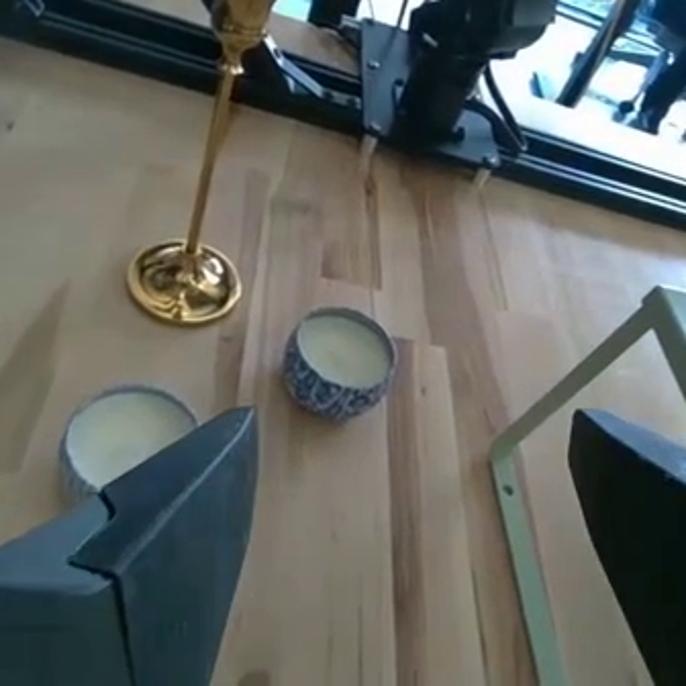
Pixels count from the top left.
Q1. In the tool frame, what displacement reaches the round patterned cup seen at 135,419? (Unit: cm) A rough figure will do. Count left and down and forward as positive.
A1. (12, 9, 17)

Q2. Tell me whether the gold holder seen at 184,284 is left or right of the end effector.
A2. left

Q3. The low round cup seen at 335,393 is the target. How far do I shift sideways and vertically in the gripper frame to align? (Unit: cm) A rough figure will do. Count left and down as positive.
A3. (3, 10)

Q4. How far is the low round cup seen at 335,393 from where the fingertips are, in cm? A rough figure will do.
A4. 24

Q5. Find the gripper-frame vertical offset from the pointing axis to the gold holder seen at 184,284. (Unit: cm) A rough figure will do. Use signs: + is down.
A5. 6

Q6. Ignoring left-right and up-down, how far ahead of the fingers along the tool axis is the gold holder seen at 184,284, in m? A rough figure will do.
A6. 0.27

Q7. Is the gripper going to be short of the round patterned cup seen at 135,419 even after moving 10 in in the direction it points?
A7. no

